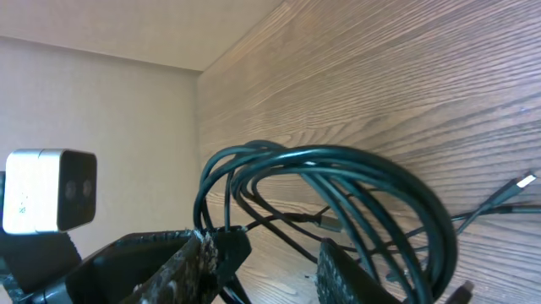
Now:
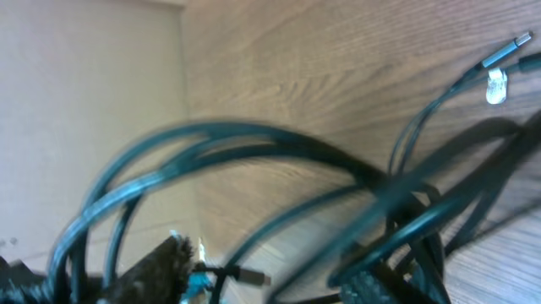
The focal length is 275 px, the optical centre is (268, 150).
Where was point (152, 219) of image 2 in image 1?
hidden
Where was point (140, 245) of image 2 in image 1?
hidden
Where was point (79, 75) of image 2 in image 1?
[105, 127]
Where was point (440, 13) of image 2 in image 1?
[410, 83]
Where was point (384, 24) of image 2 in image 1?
[371, 88]
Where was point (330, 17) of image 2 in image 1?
[329, 83]
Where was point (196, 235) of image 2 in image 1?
hidden
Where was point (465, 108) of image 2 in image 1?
[434, 147]
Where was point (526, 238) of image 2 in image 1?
[489, 242]
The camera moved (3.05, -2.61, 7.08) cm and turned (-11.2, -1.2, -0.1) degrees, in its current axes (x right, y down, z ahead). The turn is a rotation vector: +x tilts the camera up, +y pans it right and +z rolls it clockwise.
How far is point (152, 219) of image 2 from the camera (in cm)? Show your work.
Match in image 1: hidden, so can't triangulate
Estimated depth ≈ 79.0 cm
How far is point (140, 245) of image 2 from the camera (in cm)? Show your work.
Match in image 1: hidden, so can't triangulate
Estimated depth ≈ 77.4 cm
